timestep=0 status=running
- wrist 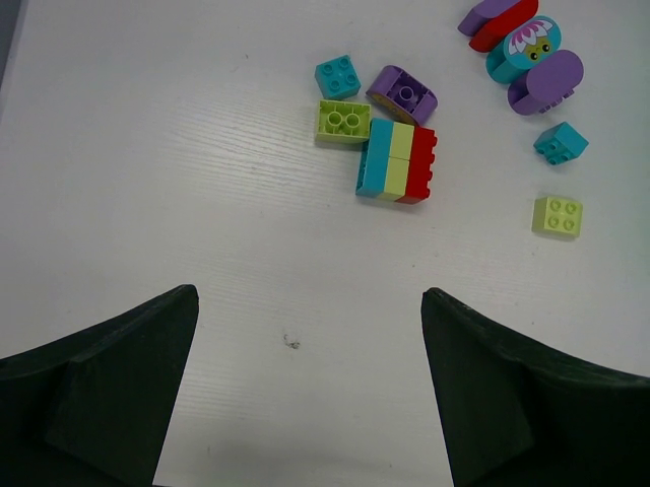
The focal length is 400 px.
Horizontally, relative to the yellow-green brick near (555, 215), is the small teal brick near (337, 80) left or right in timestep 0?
Left

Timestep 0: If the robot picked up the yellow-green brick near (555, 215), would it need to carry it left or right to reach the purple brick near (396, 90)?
Left

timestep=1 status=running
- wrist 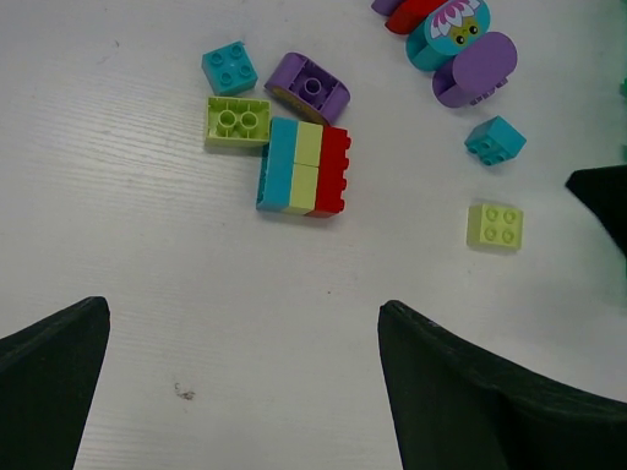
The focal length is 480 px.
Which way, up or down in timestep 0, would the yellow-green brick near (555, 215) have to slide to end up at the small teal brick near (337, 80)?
Up

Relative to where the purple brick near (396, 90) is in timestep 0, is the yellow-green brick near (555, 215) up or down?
Down

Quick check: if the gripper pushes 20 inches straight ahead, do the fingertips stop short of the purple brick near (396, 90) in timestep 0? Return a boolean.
False

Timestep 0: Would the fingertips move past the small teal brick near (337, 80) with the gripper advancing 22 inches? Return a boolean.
True

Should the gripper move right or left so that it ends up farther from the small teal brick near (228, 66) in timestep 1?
Right

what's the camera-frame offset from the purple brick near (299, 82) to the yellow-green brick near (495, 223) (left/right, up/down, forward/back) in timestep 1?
6.3 inches to the right; 4.2 inches down; 0.7 inches forward

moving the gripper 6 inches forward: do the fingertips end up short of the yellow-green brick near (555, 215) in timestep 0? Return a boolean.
True

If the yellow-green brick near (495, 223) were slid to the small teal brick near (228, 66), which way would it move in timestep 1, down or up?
Up

